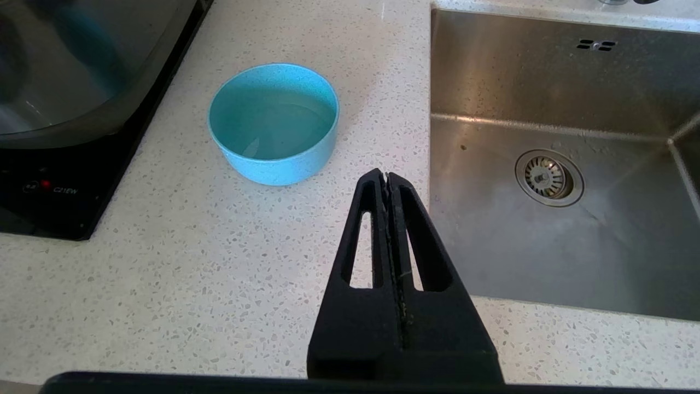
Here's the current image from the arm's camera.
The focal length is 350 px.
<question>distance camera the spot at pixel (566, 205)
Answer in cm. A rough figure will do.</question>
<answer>46 cm.</answer>
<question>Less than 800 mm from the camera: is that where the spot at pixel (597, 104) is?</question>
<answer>Yes.</answer>
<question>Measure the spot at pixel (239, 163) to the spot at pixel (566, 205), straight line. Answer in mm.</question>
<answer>419 mm.</answer>
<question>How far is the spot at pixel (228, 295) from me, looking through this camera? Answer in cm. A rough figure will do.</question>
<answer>27 cm.</answer>
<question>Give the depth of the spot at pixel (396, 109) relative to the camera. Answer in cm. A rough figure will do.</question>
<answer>35 cm.</answer>
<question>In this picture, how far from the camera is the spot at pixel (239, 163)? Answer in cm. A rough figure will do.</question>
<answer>28 cm.</answer>
